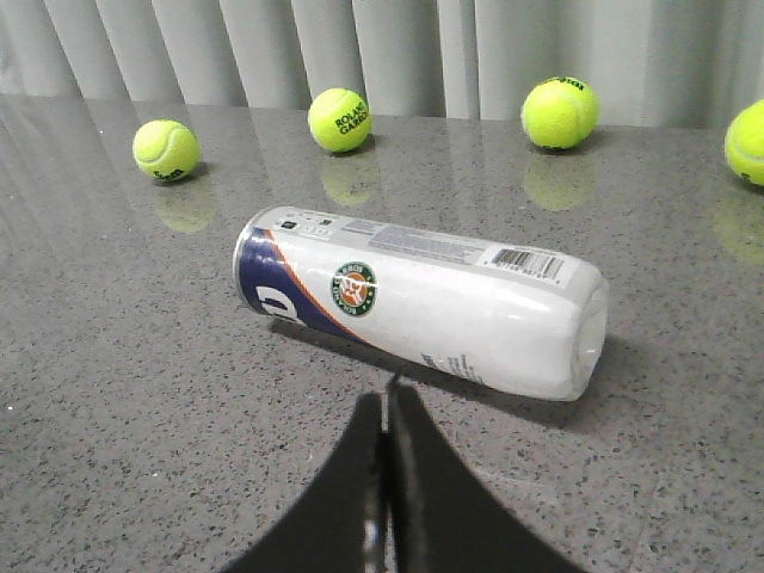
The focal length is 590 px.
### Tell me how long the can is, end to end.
20.8 cm

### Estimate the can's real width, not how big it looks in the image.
6.7 cm

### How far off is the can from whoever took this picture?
26.3 cm

